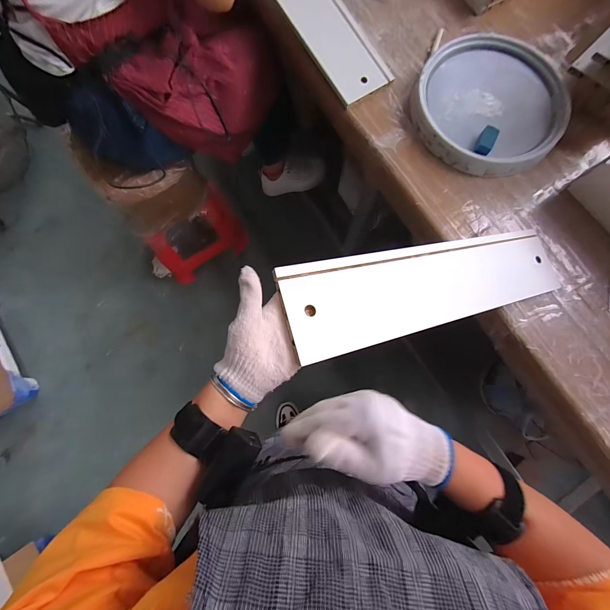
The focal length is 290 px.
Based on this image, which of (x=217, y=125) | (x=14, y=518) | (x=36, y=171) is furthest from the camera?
(x=36, y=171)

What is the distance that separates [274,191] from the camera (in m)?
1.16

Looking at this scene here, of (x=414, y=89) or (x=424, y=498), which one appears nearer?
(x=424, y=498)

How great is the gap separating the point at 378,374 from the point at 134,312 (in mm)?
1192

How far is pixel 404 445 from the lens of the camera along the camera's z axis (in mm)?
250

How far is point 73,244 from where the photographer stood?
4.215ft

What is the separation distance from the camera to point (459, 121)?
0.60 metres

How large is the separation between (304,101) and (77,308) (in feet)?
4.29

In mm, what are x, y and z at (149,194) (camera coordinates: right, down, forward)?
(-420, -298, 793)

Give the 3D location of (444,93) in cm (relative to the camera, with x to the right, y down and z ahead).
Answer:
(28.8, -43.8, 60.7)

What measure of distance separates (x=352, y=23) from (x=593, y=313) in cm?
75.7

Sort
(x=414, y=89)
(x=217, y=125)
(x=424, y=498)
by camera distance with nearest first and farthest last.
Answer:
(x=424, y=498) → (x=414, y=89) → (x=217, y=125)

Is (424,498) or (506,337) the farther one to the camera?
(506,337)

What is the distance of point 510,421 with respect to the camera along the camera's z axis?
1.23 meters

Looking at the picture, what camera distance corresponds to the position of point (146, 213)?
0.87 m

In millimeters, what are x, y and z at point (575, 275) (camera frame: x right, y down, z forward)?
(527, -57, 571)

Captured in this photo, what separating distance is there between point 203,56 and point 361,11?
380 mm

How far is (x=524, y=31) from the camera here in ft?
2.49

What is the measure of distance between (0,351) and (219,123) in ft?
4.14

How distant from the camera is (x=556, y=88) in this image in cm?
61.4

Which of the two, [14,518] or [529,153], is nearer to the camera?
[529,153]

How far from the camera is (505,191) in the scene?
0.60 metres

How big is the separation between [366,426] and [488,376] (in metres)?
1.22
